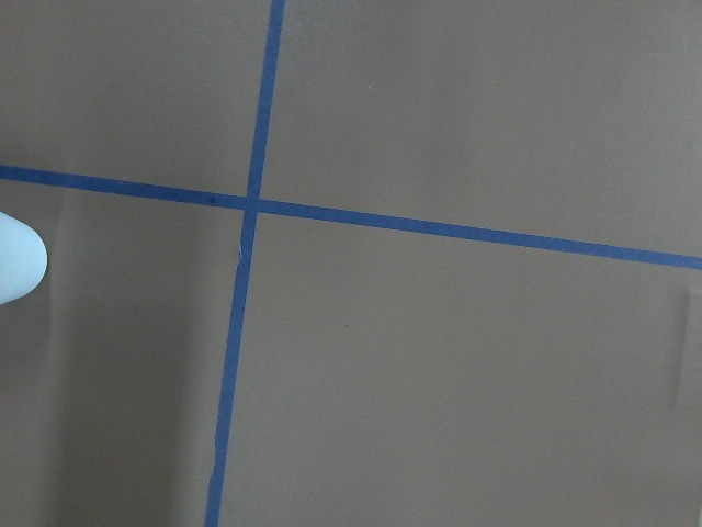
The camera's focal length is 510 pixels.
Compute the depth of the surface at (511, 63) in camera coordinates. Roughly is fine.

Depth: 0.41 m.

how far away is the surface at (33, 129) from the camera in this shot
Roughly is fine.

Looks like 0.37 m.

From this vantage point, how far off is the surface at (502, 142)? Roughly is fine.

Roughly 0.41 m.

